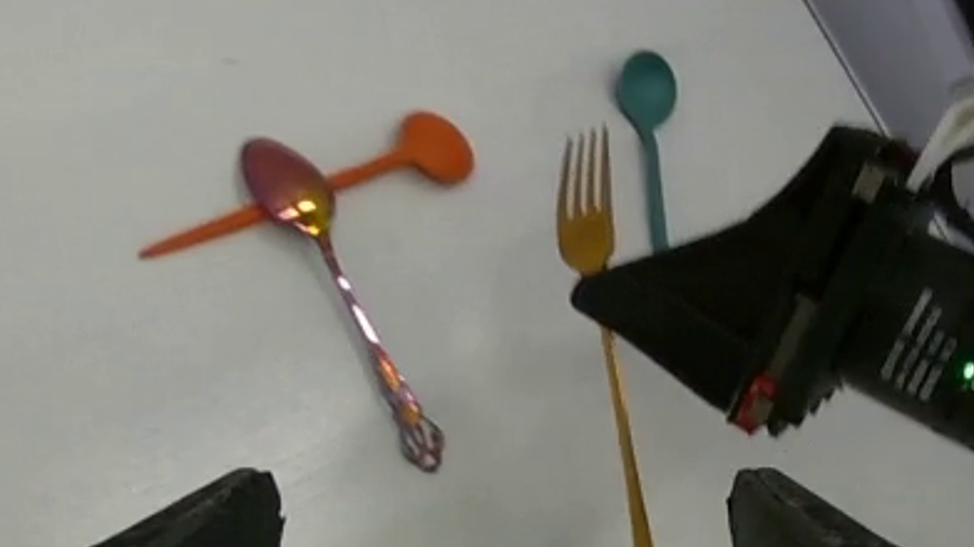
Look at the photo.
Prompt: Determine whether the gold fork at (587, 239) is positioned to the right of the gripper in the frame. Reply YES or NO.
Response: YES

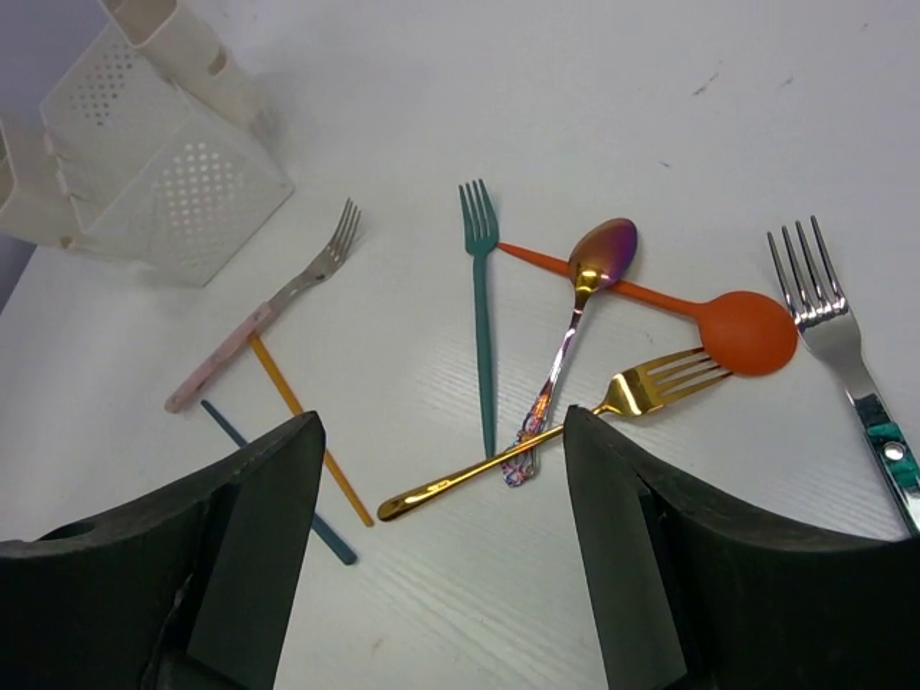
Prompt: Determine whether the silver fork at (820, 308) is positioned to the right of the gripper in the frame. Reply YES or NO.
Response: YES

